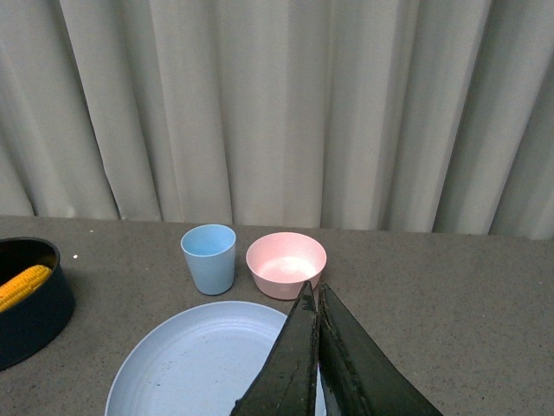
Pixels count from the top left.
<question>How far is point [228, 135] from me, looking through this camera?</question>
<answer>596 millimeters</answer>
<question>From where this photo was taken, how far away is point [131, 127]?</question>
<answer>577 millimeters</answer>
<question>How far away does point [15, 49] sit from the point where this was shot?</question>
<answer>523 millimeters</answer>
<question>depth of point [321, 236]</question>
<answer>641 millimeters</answer>
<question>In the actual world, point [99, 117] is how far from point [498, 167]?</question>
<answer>666 millimeters</answer>
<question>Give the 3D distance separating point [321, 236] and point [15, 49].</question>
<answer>577 millimeters</answer>
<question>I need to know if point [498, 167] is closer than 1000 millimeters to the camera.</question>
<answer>yep</answer>
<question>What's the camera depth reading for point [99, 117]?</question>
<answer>555 millimeters</answer>
